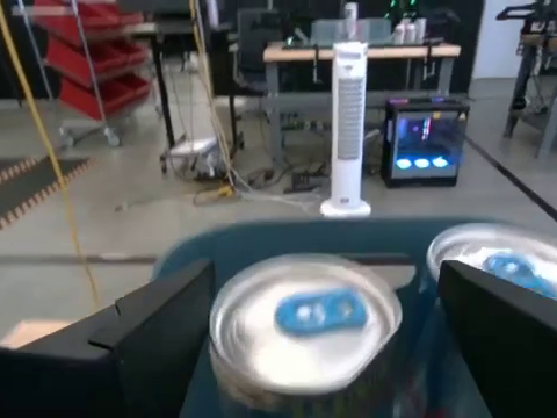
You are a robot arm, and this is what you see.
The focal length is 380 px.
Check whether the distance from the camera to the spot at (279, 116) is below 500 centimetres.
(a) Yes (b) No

a

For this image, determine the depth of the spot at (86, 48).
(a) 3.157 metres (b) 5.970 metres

a

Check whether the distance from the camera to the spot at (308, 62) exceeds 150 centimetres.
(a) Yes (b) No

a

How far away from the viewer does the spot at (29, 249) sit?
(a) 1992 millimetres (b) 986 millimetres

a

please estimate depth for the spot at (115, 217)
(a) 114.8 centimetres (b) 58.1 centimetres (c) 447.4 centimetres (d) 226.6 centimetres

d

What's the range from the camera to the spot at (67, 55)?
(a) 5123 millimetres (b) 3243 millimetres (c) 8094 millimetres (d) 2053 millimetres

b

